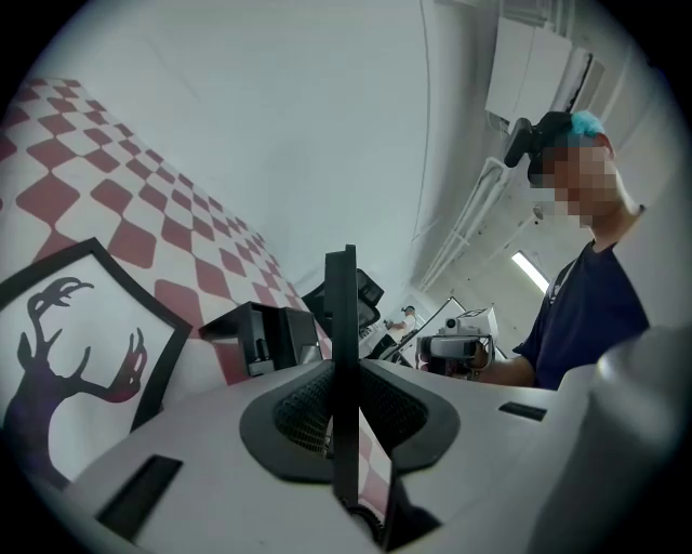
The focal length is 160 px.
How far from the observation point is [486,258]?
294.0 centimetres

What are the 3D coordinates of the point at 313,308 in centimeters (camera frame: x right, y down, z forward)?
(-23.0, 22.3, 116.3)

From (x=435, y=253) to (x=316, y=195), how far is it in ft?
12.315

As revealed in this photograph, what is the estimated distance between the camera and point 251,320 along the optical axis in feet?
0.417

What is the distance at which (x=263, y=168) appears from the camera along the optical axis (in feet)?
1.817

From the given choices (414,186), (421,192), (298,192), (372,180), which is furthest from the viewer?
(421,192)

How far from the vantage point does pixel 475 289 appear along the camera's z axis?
12.624 feet

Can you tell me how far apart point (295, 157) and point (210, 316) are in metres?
0.718

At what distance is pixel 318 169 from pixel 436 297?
5240mm

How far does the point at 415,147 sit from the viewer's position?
0.976m

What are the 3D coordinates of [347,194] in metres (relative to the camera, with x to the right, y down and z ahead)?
(0.018, -0.527, 0.958)

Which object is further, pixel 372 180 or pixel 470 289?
pixel 470 289

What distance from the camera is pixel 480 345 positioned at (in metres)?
0.214

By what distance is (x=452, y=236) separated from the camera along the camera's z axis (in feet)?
7.542

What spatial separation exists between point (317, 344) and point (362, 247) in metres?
1.419

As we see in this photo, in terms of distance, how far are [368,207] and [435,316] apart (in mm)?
1339

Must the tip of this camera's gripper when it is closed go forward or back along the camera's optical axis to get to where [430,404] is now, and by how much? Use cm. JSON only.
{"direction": "back", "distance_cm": 6.1}

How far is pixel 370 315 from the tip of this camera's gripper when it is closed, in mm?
1090

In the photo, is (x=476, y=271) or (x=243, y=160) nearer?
(x=243, y=160)

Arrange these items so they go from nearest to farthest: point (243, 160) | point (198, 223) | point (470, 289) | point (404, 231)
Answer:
1. point (198, 223)
2. point (243, 160)
3. point (404, 231)
4. point (470, 289)

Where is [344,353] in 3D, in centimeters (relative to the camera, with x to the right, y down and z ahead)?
(0.0, 4.9, 10.1)

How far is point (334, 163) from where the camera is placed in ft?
2.446

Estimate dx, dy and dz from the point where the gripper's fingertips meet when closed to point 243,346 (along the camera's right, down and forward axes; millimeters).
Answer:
(-94, 6, 12)

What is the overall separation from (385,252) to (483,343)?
187.1cm

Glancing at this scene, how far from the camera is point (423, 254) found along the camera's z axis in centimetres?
341.0

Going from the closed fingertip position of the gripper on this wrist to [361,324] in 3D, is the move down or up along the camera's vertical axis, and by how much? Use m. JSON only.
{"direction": "down", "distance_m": 0.271}
